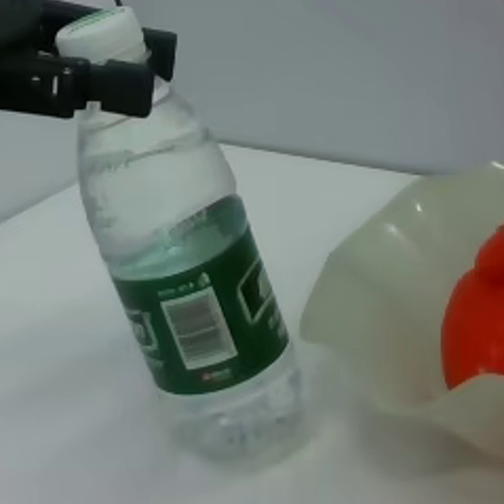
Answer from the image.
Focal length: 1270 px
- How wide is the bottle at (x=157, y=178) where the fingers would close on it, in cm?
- About 5.8 centimetres.
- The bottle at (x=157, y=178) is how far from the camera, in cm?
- About 48.5 centimetres.
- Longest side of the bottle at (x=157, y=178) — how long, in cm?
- About 14.6 centimetres.
